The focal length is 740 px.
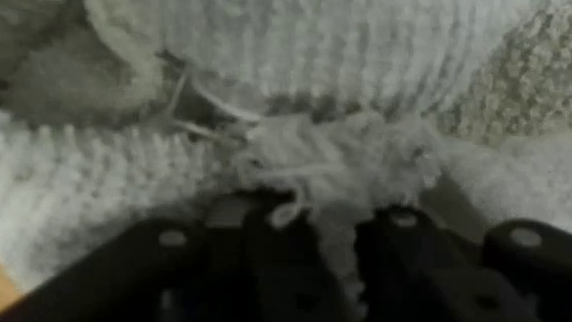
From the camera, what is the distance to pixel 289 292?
10.3 cm

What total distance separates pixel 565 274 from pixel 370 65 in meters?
0.045

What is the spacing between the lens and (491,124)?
0.512 ft

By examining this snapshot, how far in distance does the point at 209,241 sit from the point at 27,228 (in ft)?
0.116

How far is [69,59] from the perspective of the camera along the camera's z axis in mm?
141

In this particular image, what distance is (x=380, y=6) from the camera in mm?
131

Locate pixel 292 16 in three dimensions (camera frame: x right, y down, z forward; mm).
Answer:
(1, -25, 131)

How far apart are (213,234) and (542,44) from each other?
72 millimetres

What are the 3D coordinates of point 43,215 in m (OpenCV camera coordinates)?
(-0.044, 0.010, 0.133)

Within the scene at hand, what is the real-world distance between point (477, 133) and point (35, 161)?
0.087 m

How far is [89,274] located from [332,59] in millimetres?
58

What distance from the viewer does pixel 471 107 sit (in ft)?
0.503

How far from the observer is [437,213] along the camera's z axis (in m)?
0.150

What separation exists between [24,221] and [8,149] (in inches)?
0.54

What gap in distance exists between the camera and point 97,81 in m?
0.141

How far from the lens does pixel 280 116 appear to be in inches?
5.58

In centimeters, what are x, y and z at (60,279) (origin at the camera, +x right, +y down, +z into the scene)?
(-3.3, 1.8, 10.7)

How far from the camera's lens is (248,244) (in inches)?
4.83
